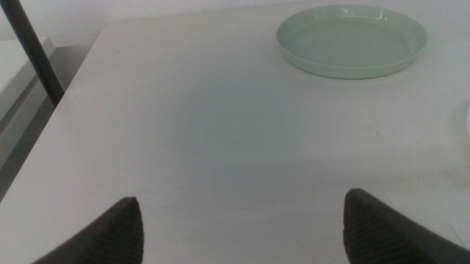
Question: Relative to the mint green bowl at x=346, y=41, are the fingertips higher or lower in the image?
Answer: Lower

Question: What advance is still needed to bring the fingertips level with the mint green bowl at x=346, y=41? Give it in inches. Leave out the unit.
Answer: 14.3

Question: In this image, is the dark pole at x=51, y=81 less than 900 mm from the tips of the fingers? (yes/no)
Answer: Yes

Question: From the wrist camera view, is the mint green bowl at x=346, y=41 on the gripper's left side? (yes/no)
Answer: No

